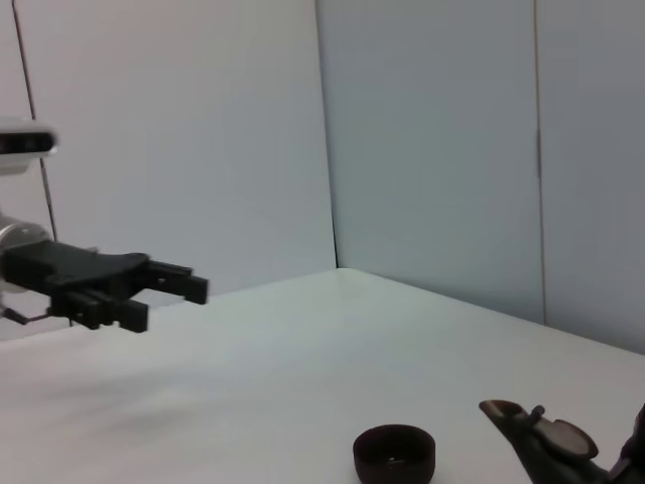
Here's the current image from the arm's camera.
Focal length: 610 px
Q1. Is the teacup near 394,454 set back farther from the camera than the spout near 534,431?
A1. Yes

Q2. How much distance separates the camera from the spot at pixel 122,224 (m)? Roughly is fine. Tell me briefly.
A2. The distance from the camera to the spot at pixel 122,224 is 0.81 meters.

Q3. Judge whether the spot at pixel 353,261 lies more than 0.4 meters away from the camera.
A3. Yes

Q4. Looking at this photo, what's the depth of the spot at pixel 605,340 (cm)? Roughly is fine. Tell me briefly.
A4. The z-distance from the camera to the spot at pixel 605,340 is 60 centimeters.

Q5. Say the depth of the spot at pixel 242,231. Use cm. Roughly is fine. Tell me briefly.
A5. The camera is separated from the spot at pixel 242,231 by 90 centimeters.

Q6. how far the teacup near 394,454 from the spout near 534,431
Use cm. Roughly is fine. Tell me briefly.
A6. Taking depth into account, the teacup near 394,454 and the spout near 534,431 are 14 centimeters apart.

